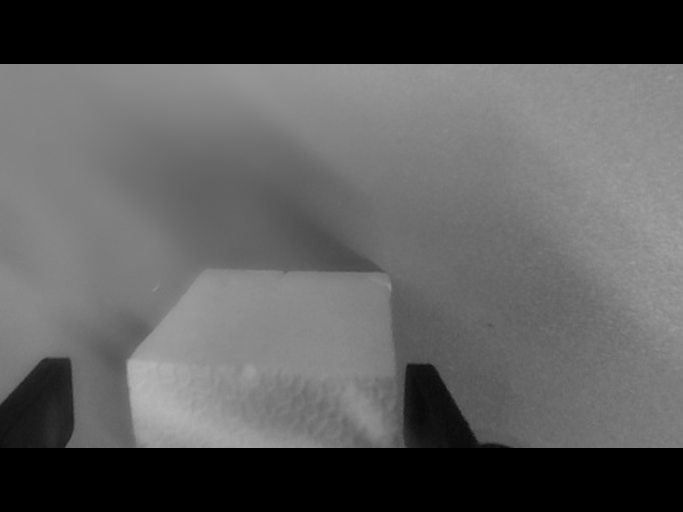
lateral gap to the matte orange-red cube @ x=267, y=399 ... 1cm to the right
